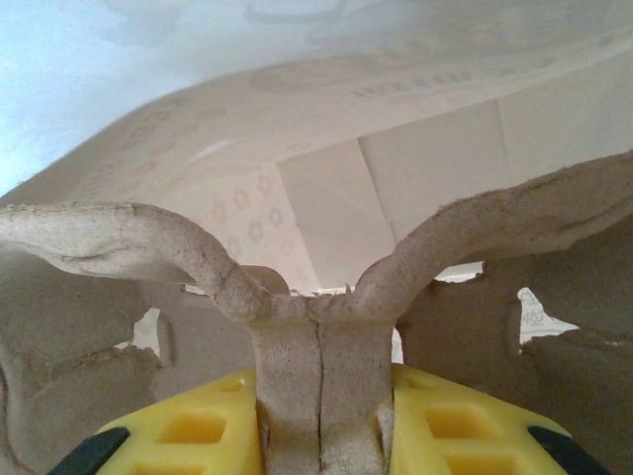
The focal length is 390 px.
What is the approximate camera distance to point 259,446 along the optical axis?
2.78 inches

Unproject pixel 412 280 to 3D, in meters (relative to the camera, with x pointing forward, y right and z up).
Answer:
(0.072, 0.018, -0.007)

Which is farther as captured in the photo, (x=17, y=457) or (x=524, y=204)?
(x=17, y=457)

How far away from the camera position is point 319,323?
0.242 ft

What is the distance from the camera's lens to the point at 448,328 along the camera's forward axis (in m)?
0.10

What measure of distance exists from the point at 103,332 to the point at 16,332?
22mm

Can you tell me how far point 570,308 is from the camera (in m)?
0.11

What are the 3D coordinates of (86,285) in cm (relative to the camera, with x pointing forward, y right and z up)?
(11.2, -6.6, -1.3)

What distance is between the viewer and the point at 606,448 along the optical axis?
106 mm

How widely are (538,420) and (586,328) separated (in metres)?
0.07

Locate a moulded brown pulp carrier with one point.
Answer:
(316,297)

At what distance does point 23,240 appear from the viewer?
0.08 metres

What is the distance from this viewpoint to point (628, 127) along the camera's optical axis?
181mm

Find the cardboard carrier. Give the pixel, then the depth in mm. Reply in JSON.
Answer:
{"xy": [318, 327], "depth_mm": 74}

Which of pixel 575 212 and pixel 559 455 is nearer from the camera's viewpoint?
pixel 559 455

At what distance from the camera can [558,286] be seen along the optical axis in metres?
0.11

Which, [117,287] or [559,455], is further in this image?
[117,287]

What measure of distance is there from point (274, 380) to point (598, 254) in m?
0.09

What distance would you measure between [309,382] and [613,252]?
0.09m
